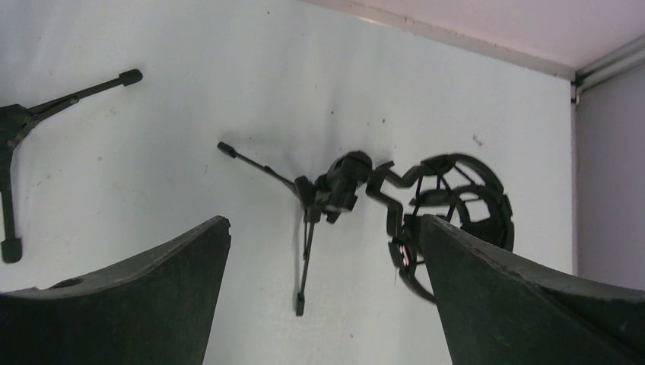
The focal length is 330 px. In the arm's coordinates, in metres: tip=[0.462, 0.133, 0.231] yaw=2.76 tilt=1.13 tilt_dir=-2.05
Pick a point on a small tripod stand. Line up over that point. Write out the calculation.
Small tripod stand: at (20, 118)
Where the gripper would land: (287, 245)
Offset right in the image ≈ -0.247 m
Offset up in the image ≈ 0.108 m
Image right, in the arm's axes = (cos(yaw), sin(yaw)) = (cos(2.76), sin(2.76)) = (-0.928, 0.372)
Image up, in the arm's axes = (-sin(yaw), cos(yaw)) = (-0.372, -0.928)
Move = offset right × image right + offset up × image up = -0.247 × (-0.928, 0.372) + 0.108 × (-0.372, -0.928) = (0.189, -0.192) m
Goal = tip + move = (0.462, 0.133) + (0.189, -0.192) = (0.651, -0.059) m
Distance to move = √(0.189² + (-0.192)²) = 0.269 m
Lined up before moving (within 0.02 m)? 0.269 ≥ 0.02, so no
